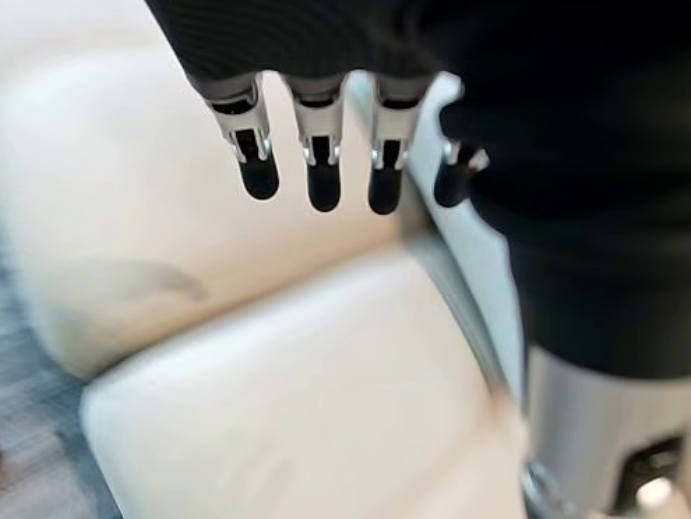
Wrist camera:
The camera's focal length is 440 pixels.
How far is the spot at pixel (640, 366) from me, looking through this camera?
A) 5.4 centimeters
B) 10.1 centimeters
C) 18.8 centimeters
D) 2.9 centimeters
A)
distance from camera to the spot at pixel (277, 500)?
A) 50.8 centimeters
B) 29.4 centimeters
B)
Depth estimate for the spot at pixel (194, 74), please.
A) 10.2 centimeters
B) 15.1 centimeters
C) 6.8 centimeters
A)
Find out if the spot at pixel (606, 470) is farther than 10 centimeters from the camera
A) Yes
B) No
B)
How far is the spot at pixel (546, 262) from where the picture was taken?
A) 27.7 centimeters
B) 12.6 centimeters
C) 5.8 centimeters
C)
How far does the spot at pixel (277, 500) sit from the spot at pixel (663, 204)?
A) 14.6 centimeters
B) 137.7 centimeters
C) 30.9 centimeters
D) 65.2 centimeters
C)
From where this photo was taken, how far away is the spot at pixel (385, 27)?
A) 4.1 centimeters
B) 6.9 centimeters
B)
